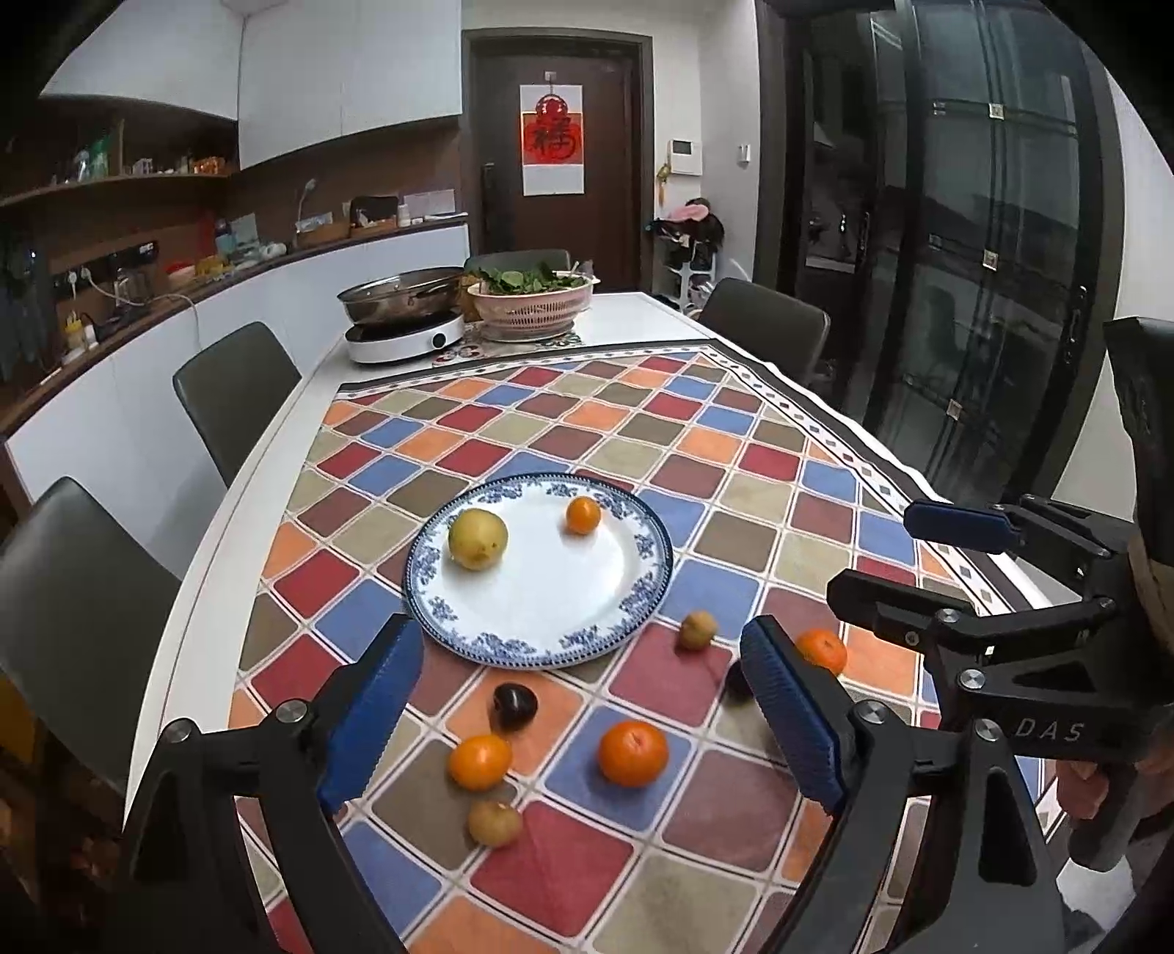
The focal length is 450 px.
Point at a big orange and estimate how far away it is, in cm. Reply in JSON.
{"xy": [821, 647], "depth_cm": 25.5}
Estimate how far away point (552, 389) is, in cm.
64.9
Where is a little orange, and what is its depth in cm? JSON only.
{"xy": [633, 750], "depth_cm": 21.1}
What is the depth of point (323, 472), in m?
0.490
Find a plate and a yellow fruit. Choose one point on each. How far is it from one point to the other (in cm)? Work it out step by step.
Plate: at (564, 597), depth ≈ 33.6 cm
Yellow fruit: at (478, 534), depth ≈ 33.9 cm
Offset in the image plane ≈ 8.1 cm
Depth offset = 33.9 − 33.6 = 0.3 cm
Straight-line distance = √(offset in the image plane² + depth offset²) = √(8.1² + 0.3²) = 8.1 cm
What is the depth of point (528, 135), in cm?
175.9
